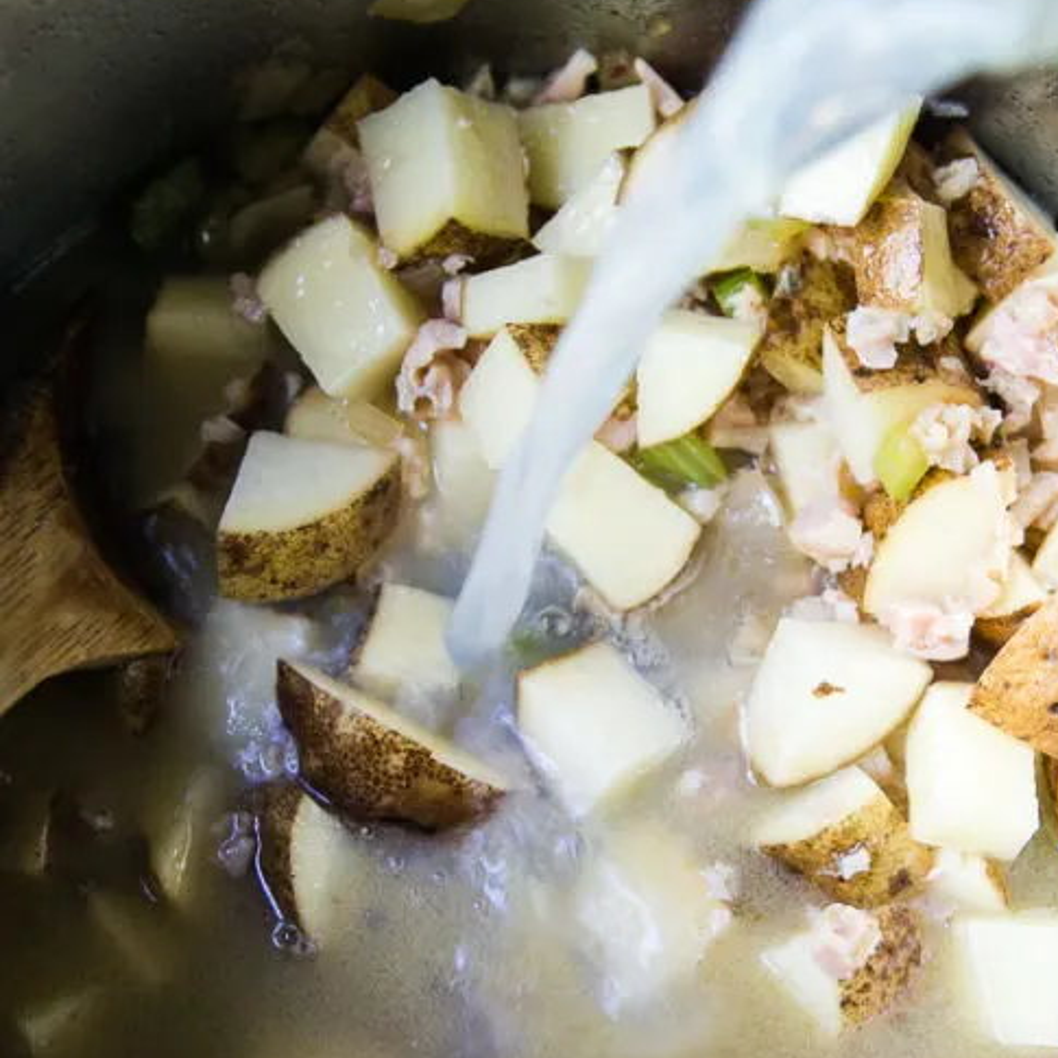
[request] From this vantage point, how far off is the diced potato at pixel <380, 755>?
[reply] It's 38.5 cm away.
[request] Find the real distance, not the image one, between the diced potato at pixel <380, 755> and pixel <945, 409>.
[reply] Around 9.0 cm.
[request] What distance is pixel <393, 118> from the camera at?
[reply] Depth: 40.5 cm.
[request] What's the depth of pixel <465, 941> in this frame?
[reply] That's 39.5 cm.
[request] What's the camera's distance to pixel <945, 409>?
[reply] Its depth is about 39.6 cm.
